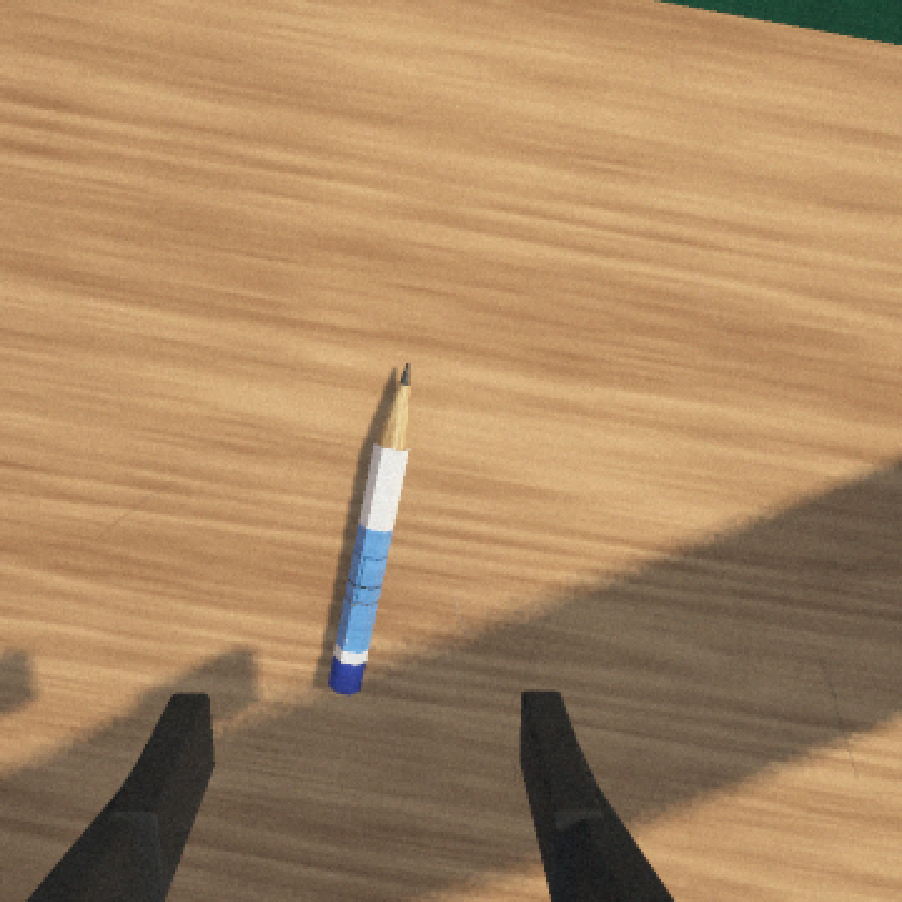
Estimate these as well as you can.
(1) How far in front of the end effector tip, along its axis, is the pencil at (x=372, y=544)? (in inches)
Solution: 3.6 inches
(2) By how much should the gripper move forward to bring its tips level with the spot at pixel (x=334, y=627)? (in inches)
Solution: 4.0 inches
(3) Should the TCP slide left or right to align with the spot at pixel (x=334, y=627)?
Solution: left
(4) How far should the end effector advance along its axis to be level with the spot at pixel (x=384, y=685)? (in inches)
Solution: 3.9 inches
(5) How much do I need to move up or down, in my own frame, to center the gripper on the pencil at (x=372, y=544)? (in inches)
Solution: 0.3 inches up
